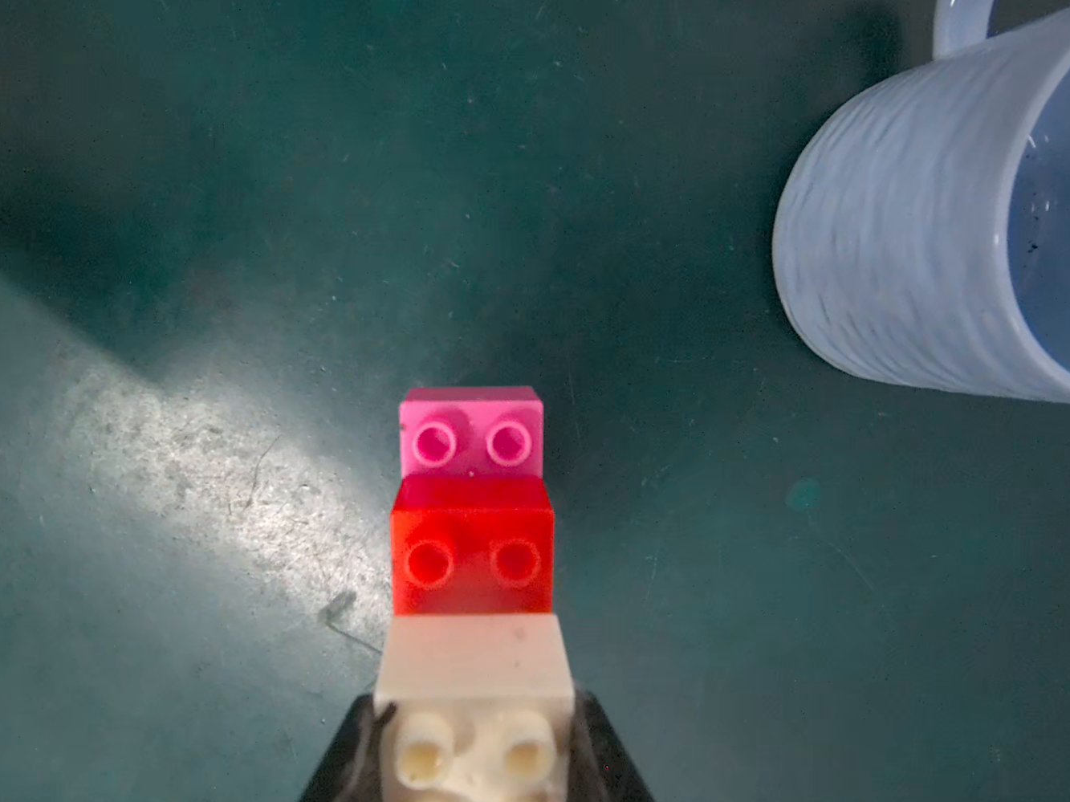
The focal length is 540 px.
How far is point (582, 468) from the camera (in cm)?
22.5
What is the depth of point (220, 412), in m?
0.220
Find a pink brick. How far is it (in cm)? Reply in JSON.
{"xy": [472, 432], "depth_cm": 11.1}
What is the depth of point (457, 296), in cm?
21.2
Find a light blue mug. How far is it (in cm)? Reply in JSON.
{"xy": [996, 224], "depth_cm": 12.2}
